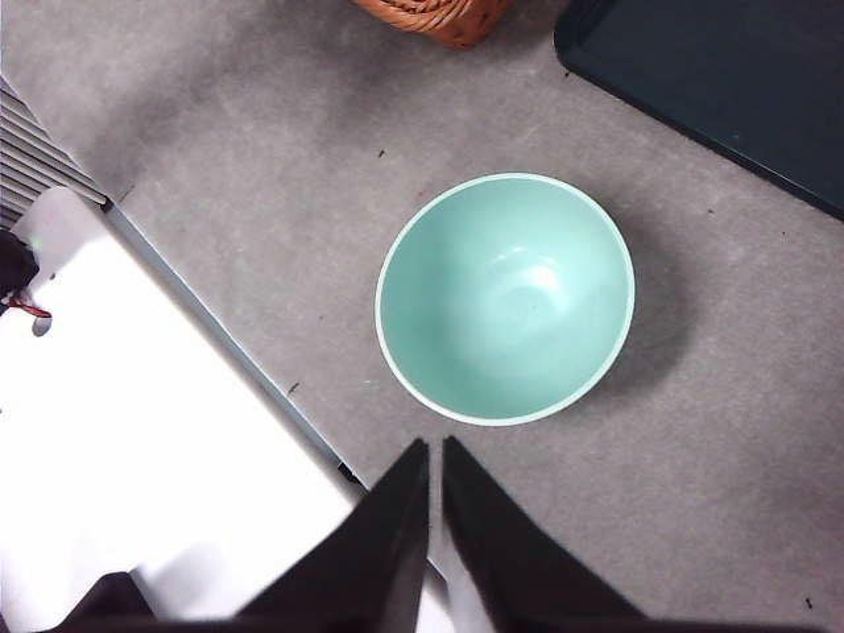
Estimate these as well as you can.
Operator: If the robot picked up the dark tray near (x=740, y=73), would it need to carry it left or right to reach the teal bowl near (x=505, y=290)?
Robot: left
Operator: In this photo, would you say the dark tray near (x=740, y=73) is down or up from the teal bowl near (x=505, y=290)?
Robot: up
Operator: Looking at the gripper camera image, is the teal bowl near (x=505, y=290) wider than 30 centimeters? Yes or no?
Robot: no
